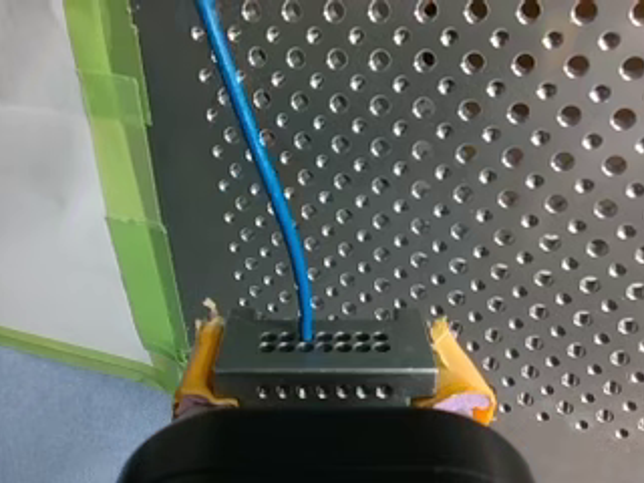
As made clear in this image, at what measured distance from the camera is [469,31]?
0.820 ft

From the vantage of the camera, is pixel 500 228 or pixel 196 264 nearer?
pixel 500 228

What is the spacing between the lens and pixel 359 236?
0.32m

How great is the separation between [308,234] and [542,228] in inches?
4.71

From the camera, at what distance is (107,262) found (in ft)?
1.33

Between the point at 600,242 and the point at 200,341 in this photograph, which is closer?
the point at 200,341

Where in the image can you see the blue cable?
[262, 172]

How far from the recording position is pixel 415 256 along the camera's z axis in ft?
1.04

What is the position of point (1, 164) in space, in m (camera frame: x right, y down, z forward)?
(-0.213, -0.051, 0.403)

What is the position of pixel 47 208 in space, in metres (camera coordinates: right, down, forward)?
(-0.183, -0.022, 0.404)

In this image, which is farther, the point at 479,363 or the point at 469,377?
the point at 479,363

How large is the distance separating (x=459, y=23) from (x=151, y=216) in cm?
21.1

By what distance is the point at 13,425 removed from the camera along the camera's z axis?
0.55m

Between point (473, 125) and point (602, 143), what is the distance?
0.05m

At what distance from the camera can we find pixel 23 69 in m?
0.35

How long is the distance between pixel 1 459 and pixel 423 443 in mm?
610

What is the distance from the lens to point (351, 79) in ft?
0.91

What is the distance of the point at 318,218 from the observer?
0.32 m
